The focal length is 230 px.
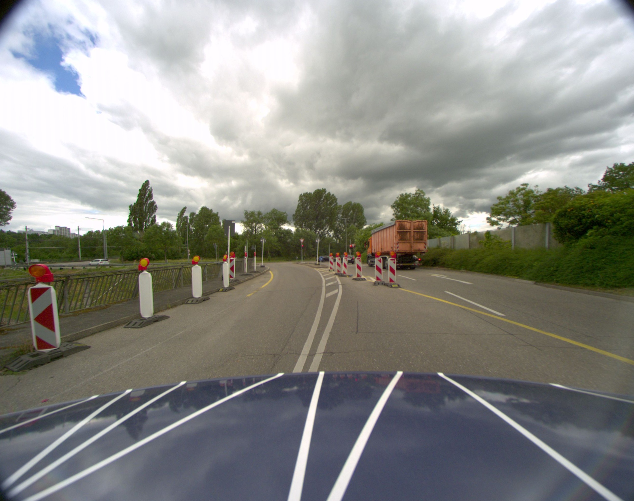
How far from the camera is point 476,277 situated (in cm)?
1262

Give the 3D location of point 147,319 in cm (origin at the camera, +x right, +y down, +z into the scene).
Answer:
(-397, 160, 545)

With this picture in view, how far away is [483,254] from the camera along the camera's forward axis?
44.9 ft

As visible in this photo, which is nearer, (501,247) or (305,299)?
(305,299)

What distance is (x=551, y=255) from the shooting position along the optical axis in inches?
390

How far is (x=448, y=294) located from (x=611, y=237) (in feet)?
17.0

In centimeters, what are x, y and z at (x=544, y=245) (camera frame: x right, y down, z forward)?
(1082, -24, 1075)

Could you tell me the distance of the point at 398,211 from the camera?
46.6 meters

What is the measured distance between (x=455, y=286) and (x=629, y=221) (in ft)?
18.2

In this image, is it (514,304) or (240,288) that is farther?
(240,288)

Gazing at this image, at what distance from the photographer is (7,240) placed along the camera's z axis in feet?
242

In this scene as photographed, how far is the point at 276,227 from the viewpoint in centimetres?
7186

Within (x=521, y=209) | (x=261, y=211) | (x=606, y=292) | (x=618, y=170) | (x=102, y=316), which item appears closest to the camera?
(x=102, y=316)

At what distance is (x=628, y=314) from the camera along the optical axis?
5.53 m

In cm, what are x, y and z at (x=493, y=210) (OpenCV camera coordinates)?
(1069, -245, 1382)

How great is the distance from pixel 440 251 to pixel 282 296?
15583 mm

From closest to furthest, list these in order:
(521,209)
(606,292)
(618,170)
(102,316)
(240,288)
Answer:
(102,316)
(606,292)
(240,288)
(521,209)
(618,170)

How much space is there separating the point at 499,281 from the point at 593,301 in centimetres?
414

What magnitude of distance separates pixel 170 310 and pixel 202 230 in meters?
78.7

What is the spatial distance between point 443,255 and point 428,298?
11734mm

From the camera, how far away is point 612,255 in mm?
7095

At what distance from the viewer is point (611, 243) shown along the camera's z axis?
23.8 feet

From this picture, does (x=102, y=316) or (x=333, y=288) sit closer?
(x=102, y=316)
